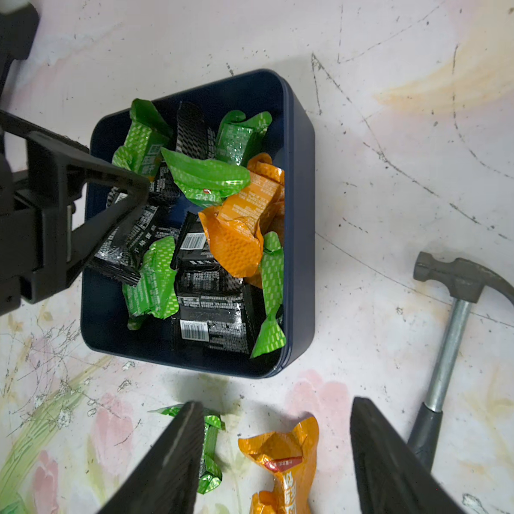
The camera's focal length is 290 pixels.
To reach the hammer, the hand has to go right.
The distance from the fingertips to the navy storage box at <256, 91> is 196 mm.
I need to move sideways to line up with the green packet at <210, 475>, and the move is 53 mm left.
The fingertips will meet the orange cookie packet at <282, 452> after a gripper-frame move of 5 mm right, 119 mm down and 59 mm forward.
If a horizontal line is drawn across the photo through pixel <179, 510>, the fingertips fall above it.
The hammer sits 173 mm from the camera.
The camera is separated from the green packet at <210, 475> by 235 mm.
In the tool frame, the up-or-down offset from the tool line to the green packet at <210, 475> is 169 mm down.
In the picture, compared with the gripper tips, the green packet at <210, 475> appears lower.
